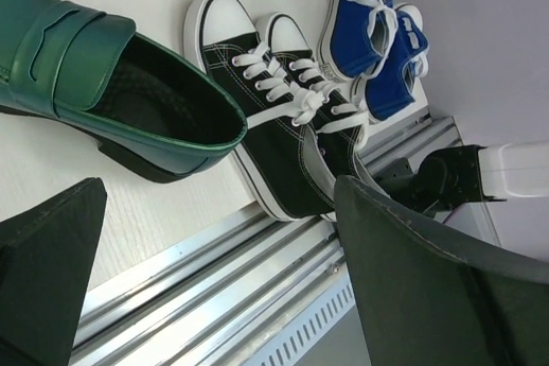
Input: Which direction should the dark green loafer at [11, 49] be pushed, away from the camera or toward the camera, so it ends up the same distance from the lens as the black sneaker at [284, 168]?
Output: away from the camera
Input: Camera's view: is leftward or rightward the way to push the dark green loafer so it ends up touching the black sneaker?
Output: rightward
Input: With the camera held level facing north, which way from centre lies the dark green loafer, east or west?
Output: west
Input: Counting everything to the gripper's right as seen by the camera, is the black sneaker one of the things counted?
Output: yes
